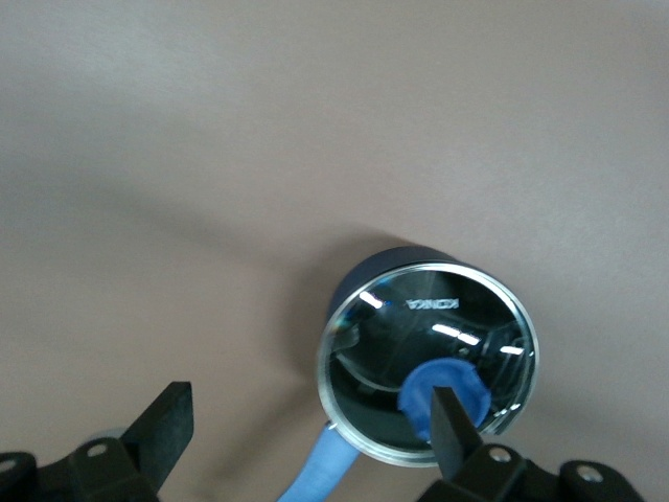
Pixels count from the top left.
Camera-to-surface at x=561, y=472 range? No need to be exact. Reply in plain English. The camera depth at the surface at x=561, y=472 is 99 mm.
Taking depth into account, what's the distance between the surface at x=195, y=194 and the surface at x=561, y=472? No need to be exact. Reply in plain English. From the surface at x=195, y=194 to the surface at x=561, y=472 it is 342 mm.
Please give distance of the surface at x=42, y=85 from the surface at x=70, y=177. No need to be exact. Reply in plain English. The surface at x=42, y=85 and the surface at x=70, y=177 sit about 78 mm from each other.
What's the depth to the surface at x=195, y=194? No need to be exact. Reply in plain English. The surface at x=195, y=194 appears at a camera distance of 366 mm.
